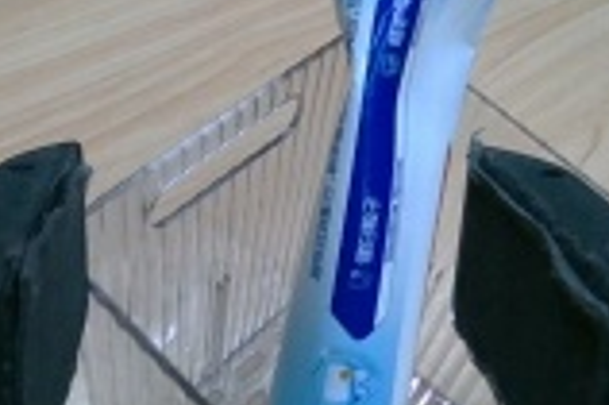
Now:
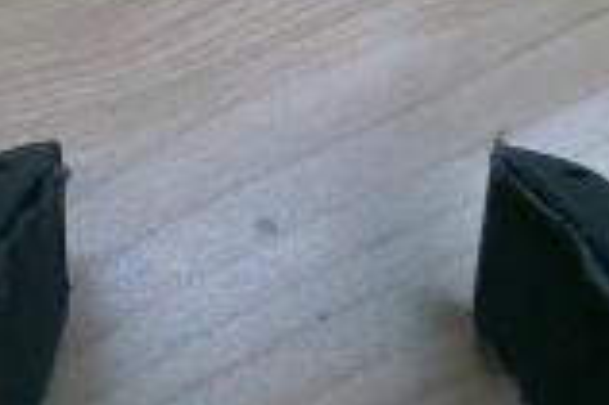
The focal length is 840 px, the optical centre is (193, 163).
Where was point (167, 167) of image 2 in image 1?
out of view
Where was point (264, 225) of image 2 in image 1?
out of view
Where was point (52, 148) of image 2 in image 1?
on the gripper
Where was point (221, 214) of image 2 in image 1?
out of view
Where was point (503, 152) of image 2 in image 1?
on the gripper
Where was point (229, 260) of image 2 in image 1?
out of view
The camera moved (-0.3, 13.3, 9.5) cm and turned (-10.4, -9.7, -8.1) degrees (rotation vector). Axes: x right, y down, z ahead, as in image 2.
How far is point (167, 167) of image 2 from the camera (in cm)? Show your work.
Match in image 1: out of view, so can't triangulate
Depth by eye ≈ 12.0 cm
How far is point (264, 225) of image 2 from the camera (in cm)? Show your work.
Match in image 1: out of view, so can't triangulate
Depth by eye ≈ 11.5 cm
